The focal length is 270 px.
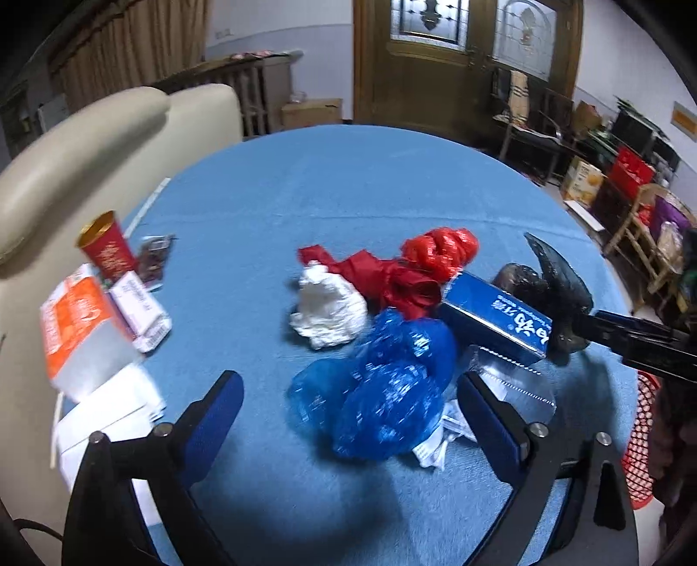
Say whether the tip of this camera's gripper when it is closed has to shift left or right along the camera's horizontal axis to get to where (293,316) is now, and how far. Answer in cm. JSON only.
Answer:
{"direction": "left", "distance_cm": 4.3}

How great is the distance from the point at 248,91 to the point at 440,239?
2.037m

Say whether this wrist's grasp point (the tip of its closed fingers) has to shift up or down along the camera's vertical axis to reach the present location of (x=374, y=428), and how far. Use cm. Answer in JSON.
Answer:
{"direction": "down", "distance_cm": 3.2}

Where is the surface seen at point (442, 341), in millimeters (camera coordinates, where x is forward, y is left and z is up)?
(154, -58, -26)

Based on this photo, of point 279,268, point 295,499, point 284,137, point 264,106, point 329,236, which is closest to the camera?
point 295,499

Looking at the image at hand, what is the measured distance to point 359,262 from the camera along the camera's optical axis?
23.1cm

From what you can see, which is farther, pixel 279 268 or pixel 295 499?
pixel 279 268

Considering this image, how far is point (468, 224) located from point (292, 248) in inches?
9.29

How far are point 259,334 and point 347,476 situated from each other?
0.141m

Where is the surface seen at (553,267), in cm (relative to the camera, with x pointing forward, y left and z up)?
(15.9, -15.7, 2.4)

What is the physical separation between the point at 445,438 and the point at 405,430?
0.185 feet

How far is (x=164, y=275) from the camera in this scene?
278mm

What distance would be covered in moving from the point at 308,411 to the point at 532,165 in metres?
3.059

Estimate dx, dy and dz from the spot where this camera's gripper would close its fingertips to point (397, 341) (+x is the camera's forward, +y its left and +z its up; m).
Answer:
(0.018, -0.029, 0.011)

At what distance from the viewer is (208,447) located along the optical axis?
0.070 m

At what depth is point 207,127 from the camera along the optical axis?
22.26 inches

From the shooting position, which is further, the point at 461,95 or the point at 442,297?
the point at 461,95

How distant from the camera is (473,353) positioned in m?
0.169

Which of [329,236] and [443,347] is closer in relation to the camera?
[443,347]

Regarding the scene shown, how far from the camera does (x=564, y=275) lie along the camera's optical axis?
0.518 feet

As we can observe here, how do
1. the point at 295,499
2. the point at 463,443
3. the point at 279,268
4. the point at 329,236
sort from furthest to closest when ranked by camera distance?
the point at 329,236
the point at 279,268
the point at 463,443
the point at 295,499

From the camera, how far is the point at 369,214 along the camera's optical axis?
13.24 inches

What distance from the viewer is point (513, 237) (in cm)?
31.9

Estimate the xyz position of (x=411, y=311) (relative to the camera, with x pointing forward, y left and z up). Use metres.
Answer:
(0.204, -0.050, -0.009)

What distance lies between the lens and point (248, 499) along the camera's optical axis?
0.470ft

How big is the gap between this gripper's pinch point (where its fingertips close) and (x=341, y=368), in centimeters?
3.1

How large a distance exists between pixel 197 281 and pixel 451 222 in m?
0.328
